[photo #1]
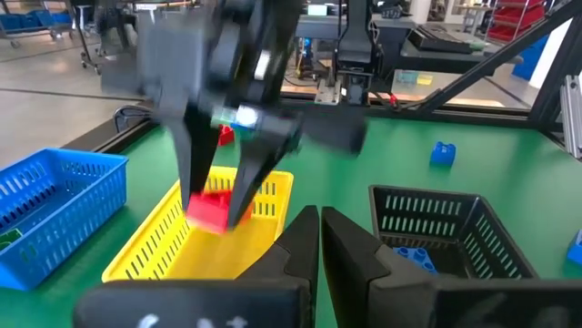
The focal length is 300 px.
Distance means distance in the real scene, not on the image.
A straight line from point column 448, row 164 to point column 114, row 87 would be forty-five centimetres long.
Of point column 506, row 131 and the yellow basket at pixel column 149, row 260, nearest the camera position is the yellow basket at pixel column 149, row 260.
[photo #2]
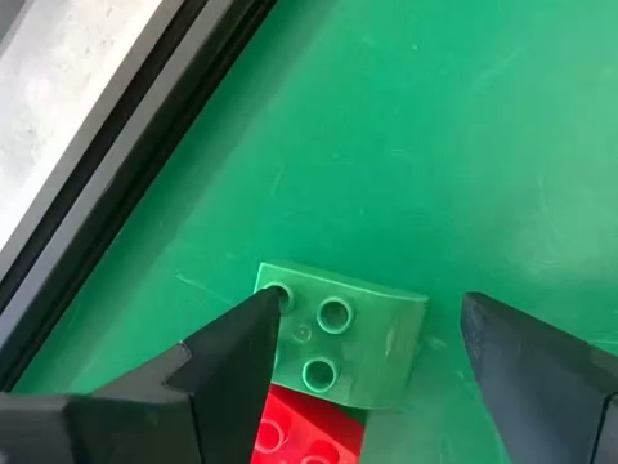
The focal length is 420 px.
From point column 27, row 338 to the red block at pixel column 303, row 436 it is ten centimetres.
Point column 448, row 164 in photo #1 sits forty-five centimetres from the camera.
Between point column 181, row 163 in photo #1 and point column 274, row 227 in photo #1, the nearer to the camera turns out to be point column 181, row 163 in photo #1.
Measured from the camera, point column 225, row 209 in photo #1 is twenty-one centimetres away.
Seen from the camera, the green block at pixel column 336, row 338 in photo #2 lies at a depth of eleven centimetres.
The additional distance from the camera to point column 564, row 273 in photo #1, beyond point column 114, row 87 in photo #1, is nine centimetres.
